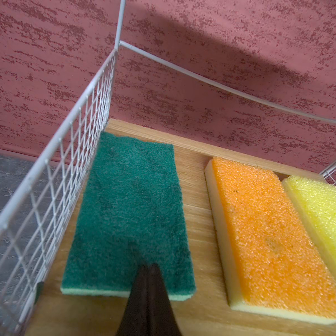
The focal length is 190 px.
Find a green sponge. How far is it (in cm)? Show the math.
Location: (128, 203)
Opposite edges: (128, 296), (137, 139)
Span in the image = sqrt((137 - 128)^2 + (296 - 139)^2) = 157 px
Physical span: about 11.6 cm
Depth = focal length * physical span / span in the image = 190 * 11.6 / 157 = 14.0 cm
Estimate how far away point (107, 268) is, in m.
0.100
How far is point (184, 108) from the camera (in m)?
0.375
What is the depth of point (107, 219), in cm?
11.7
